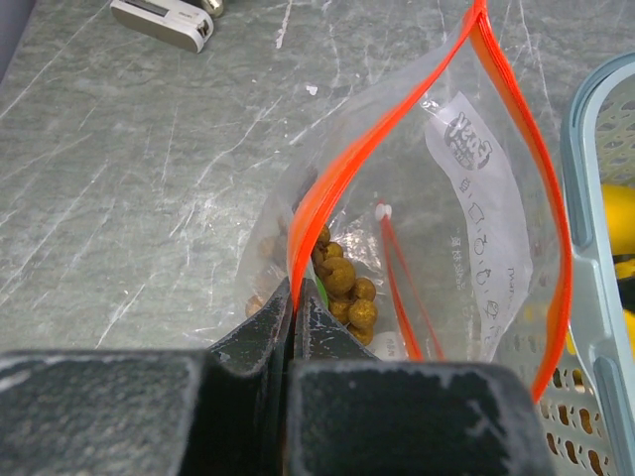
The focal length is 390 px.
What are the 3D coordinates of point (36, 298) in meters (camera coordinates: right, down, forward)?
(-0.254, 0.053, 0.347)

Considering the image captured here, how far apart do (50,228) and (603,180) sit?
0.510 metres

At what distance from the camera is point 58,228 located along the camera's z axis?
365 mm

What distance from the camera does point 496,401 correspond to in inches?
1.25

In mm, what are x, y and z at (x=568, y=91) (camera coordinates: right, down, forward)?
(279, -166, 426)

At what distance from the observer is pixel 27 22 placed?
42.6 cm

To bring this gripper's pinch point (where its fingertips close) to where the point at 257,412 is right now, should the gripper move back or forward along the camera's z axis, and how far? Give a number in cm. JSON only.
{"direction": "back", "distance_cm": 9.6}

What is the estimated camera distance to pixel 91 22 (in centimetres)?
42.8

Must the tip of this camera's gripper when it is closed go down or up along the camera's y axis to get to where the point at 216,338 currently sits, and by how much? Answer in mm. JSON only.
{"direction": "down", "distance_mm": 68}

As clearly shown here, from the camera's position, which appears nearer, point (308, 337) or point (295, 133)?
point (308, 337)

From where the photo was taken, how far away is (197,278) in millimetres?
357

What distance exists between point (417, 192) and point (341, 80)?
0.495ft

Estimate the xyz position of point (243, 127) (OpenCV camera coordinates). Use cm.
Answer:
(-7.5, -11.7, 40.0)

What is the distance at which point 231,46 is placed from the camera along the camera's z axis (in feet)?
1.398

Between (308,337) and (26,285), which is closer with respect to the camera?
(308,337)

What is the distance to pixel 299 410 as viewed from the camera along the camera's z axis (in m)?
0.032

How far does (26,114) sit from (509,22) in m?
0.542

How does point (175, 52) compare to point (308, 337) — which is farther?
point (175, 52)

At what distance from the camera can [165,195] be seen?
37.8 cm

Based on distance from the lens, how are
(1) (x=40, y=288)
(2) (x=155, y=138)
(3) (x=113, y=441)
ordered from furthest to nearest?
(2) (x=155, y=138) → (1) (x=40, y=288) → (3) (x=113, y=441)

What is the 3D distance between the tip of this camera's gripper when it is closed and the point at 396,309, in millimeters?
214

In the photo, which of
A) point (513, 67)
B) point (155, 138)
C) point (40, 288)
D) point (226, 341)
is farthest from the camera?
point (513, 67)

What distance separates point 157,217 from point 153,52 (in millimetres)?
192

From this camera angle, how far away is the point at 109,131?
1.292 feet

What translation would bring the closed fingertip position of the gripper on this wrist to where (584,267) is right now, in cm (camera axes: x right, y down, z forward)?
(14.3, -0.5, 5.7)

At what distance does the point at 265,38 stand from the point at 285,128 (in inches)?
4.59

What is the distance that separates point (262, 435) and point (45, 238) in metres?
0.391
